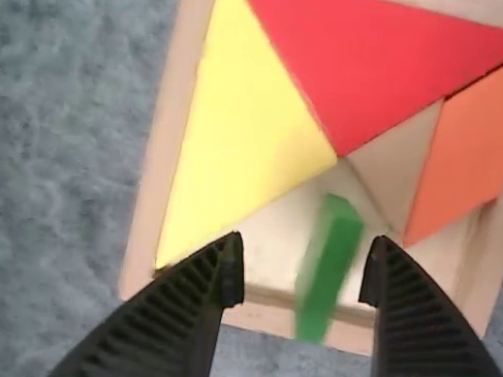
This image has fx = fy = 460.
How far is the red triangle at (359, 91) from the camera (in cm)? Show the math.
Physical size ≈ 4.9 cm
Edges: (344, 155), (382, 0)
Size in the image = √((382 - 344)² + (155 - 0)²) = 160 px
Distance = focal length · physical size / size in the image = 460 · 4.9 / 160 = 14.1 cm
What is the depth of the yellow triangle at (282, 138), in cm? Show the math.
Physical size ≈ 4.8 cm
Edges: (189, 117), (333, 150)
Size in the image = √((333 - 189)² + (150 - 117)²) = 148 px
Distance = focal length · physical size / size in the image = 460 · 4.8 / 148 = 14.9 cm
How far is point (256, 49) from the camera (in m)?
0.147
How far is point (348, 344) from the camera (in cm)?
16.0
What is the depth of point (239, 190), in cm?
15.3
